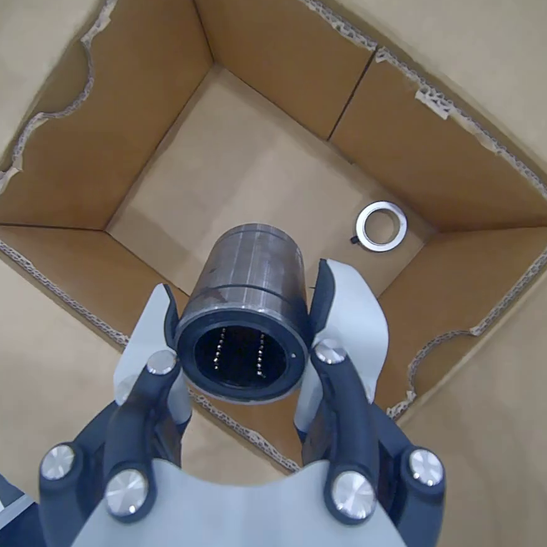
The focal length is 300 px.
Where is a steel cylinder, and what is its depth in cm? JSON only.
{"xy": [240, 345], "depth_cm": 11.5}
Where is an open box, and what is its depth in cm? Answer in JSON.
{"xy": [269, 52], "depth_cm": 21.9}
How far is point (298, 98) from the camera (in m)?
0.257
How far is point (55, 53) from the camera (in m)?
0.165
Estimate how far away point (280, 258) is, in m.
0.122
